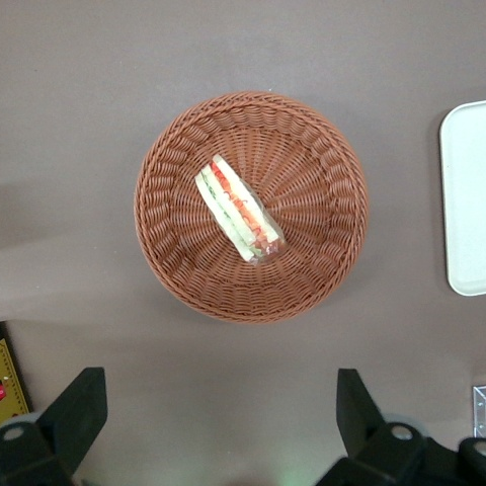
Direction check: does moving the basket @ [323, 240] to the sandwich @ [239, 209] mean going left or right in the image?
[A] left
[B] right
[A]
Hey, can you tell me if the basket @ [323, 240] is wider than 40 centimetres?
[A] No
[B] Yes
[A]
